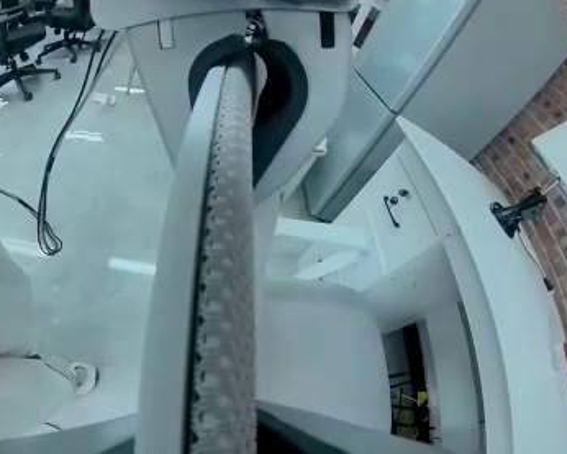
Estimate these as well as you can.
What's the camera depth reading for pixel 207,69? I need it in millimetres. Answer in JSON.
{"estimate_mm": 102}
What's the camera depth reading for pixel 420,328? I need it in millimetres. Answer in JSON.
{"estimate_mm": 1123}
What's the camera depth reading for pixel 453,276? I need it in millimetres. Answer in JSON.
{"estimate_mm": 661}
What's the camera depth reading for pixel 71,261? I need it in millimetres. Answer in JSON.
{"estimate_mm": 703}
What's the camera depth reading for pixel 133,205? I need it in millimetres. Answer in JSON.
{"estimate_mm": 966}
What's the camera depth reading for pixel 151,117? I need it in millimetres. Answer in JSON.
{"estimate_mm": 1395}
